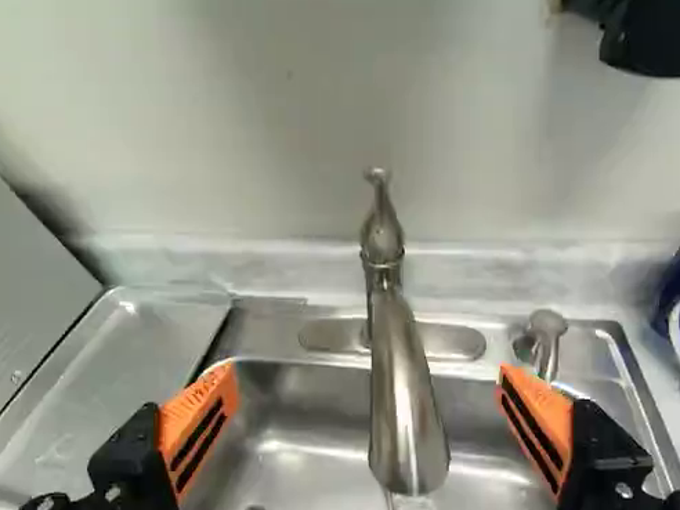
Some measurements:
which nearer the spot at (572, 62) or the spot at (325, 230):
spot at (572, 62)
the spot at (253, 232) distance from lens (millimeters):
522
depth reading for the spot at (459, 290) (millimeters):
474
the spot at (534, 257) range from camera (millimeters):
418
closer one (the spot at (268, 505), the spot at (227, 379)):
spot at (227, 379)
